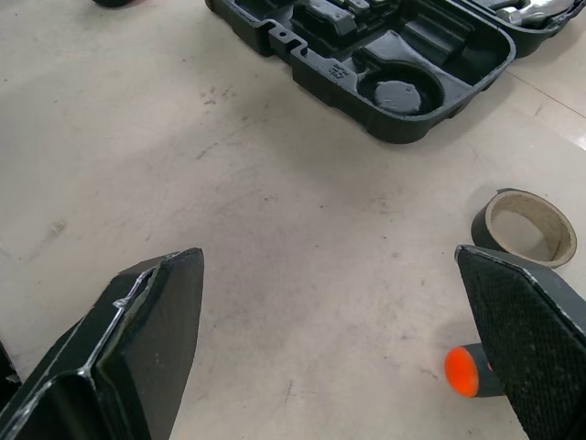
The z-distance from the camera to the spot at pixel (27, 351) is 18.5 centimetres.
The spot at pixel (278, 100) appears at a camera distance of 27.0 centimetres.
Straight-line distance, the spot at pixel (462, 250) to the spot at pixel (27, 351): 21.1 centimetres.
The spot at pixel (327, 27) sits 28.7 centimetres from the camera.
The range from the camera to the spot at pixel (462, 250) is 9.8 centimetres.
